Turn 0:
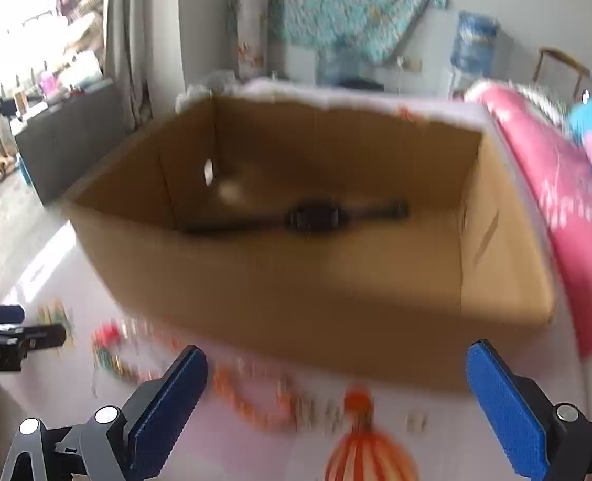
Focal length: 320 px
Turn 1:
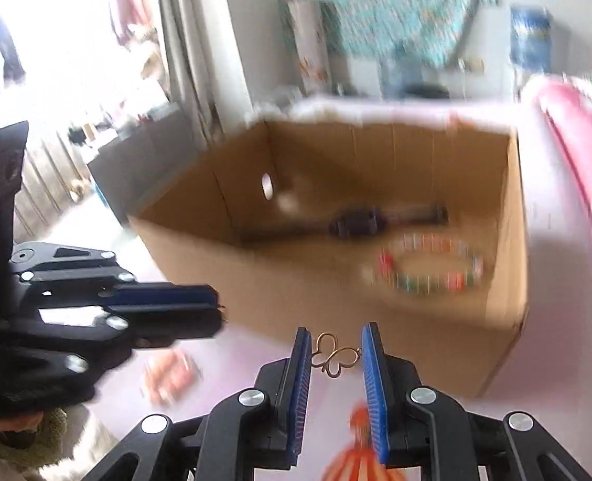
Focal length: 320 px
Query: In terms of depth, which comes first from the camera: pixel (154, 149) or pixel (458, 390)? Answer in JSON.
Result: {"estimate": "pixel (458, 390)"}
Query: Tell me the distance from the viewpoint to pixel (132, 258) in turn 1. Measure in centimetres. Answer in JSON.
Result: {"estimate_cm": 44.7}
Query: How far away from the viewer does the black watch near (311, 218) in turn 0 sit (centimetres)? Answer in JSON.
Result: {"estimate_cm": 34.3}
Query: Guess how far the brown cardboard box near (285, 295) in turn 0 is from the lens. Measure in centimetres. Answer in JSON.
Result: {"estimate_cm": 16.1}
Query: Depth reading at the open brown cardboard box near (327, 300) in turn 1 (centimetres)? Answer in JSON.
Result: {"estimate_cm": 18.6}
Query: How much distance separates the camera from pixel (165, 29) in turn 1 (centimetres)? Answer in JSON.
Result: {"estimate_cm": 153.9}
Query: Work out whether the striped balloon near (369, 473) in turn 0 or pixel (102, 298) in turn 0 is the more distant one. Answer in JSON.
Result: {"estimate": "pixel (102, 298) in turn 0"}
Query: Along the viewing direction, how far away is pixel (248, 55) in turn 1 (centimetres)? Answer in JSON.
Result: {"estimate_cm": 172.2}
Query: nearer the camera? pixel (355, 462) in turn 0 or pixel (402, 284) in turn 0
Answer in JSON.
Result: {"estimate": "pixel (355, 462) in turn 0"}
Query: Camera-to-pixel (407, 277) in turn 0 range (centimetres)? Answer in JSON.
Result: {"estimate_cm": 28.9}
